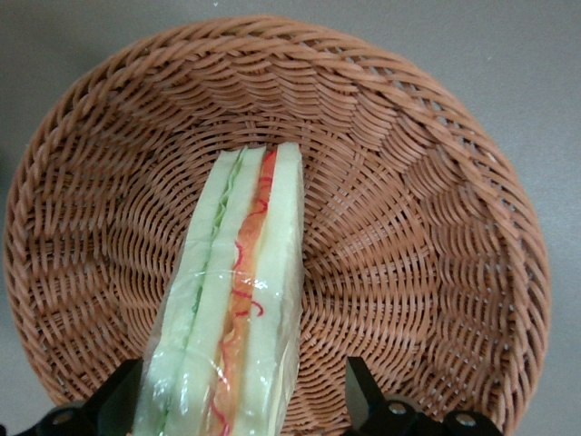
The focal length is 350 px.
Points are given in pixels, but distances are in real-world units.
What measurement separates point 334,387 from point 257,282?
0.131 m

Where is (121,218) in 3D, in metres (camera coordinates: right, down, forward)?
(-0.114, -0.003, 0.233)

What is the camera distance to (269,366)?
0.135 m

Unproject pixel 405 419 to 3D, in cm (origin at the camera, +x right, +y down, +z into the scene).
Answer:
(3.1, 5.4, 9.6)

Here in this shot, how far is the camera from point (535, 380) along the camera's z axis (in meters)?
0.166

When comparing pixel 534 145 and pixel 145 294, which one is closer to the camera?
pixel 534 145

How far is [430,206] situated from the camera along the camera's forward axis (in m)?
0.190

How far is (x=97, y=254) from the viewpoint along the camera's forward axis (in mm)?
236

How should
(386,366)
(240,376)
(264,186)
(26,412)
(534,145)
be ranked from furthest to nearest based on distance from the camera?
1. (26,412)
2. (386,366)
3. (534,145)
4. (264,186)
5. (240,376)

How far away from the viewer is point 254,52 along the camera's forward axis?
156 millimetres

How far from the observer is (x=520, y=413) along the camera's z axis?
0.561 ft

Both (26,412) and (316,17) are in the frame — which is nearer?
(316,17)

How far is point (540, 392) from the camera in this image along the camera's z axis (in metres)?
0.226

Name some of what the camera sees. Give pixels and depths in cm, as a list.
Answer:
- basket [427,236]: 20.0 cm
- wrapped sandwich [235,309]: 13.8 cm

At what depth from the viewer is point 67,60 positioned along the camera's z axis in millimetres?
226

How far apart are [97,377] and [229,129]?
189mm

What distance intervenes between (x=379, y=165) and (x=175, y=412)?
15.2 centimetres

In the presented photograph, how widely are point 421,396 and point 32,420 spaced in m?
0.325
